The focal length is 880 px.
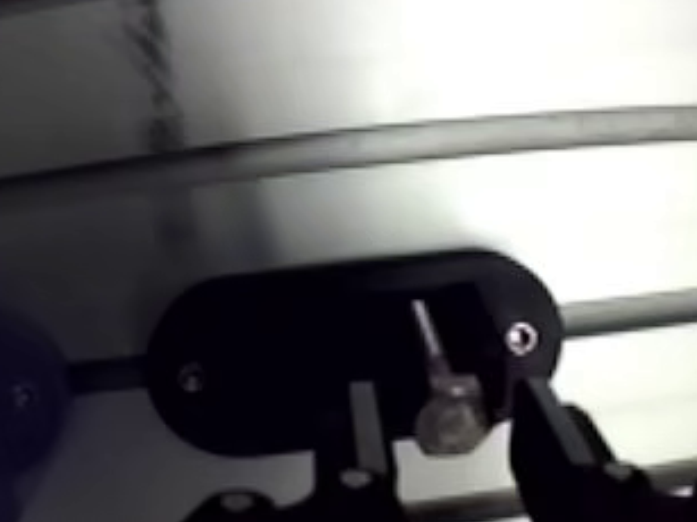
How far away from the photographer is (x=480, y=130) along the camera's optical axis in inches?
8.68

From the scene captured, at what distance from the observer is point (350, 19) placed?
208 millimetres

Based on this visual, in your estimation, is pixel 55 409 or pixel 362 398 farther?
pixel 55 409

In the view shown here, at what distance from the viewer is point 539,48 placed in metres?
0.213

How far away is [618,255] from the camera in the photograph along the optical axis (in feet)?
0.729

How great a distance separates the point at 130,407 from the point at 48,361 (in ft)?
0.082

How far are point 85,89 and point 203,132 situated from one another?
32mm

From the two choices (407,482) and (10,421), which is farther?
(407,482)

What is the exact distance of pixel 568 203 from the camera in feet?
0.719

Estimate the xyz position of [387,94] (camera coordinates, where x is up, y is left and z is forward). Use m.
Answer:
(0.041, -0.010, 0.212)

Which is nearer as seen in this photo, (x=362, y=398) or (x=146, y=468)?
(x=362, y=398)

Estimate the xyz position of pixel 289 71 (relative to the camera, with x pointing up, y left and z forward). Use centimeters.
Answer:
(4.6, 1.4, 20.9)

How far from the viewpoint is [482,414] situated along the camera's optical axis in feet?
0.570

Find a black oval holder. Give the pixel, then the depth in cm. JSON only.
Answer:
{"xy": [269, 364], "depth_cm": 20.9}

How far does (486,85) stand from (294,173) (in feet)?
0.174

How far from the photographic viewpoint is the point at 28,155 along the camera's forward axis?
8.13 inches

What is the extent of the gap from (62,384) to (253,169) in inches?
2.85

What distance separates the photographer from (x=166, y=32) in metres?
0.205
